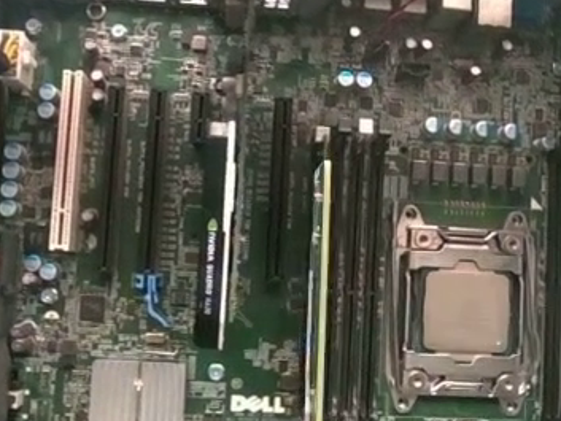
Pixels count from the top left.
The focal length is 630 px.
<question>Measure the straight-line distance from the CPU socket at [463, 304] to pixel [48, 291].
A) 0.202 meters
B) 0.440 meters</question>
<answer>A</answer>
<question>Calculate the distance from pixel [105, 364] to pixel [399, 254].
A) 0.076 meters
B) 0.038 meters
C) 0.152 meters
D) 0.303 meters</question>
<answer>C</answer>
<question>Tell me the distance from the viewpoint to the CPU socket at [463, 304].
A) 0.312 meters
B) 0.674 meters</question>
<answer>A</answer>
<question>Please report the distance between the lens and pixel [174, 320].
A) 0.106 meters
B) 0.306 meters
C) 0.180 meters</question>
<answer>B</answer>
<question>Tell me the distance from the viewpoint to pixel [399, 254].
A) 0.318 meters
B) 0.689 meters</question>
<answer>A</answer>
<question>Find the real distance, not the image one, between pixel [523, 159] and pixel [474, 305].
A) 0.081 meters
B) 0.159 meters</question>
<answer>A</answer>
